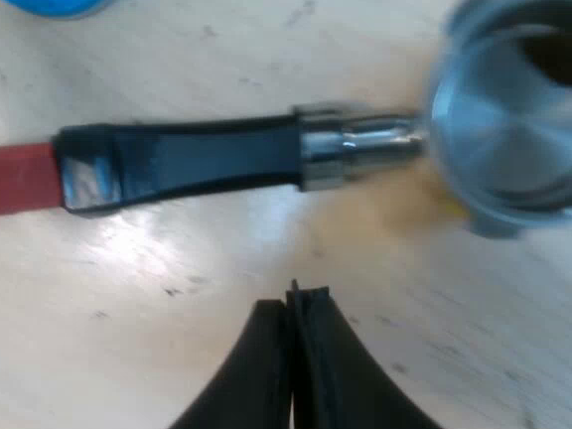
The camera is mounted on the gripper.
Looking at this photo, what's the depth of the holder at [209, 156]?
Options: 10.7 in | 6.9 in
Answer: 6.9 in
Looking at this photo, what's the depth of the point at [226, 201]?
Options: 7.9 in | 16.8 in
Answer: 7.9 in
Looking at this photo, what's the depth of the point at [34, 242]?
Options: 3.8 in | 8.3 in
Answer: 8.3 in
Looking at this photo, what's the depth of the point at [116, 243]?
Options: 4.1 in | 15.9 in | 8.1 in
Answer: 8.1 in
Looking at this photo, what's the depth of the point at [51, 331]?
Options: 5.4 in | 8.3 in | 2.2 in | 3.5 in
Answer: 8.3 in
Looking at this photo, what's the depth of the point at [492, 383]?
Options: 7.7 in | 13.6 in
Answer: 7.7 in
